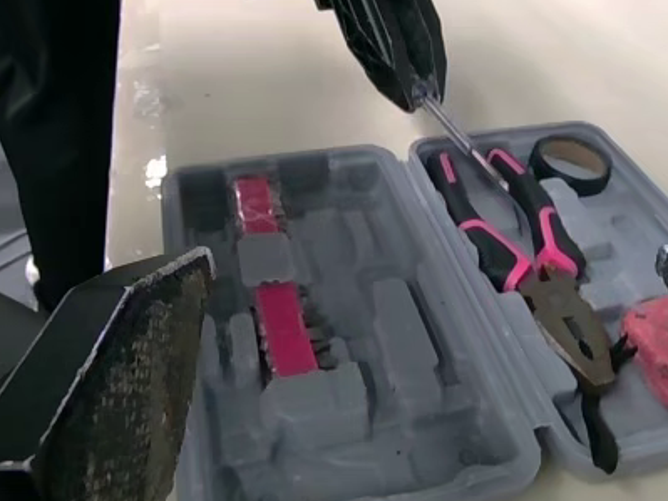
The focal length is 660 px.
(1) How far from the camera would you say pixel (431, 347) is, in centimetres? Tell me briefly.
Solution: From the viewpoint of this photo, pixel (431, 347) is 25.5 centimetres away.
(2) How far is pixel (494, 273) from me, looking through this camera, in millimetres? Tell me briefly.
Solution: Along the camera's viewing axis, pixel (494, 273) is 284 millimetres out.
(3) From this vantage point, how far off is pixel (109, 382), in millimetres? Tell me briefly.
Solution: In camera coordinates, pixel (109, 382) has a depth of 68 millimetres.
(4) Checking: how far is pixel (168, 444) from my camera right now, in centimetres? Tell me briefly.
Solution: In camera coordinates, pixel (168, 444) has a depth of 8.2 centimetres.
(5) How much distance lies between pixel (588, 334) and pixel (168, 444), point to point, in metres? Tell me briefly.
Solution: Between pixel (588, 334) and pixel (168, 444), the distance is 0.215 metres.
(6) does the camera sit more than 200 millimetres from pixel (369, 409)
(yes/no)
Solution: Yes.
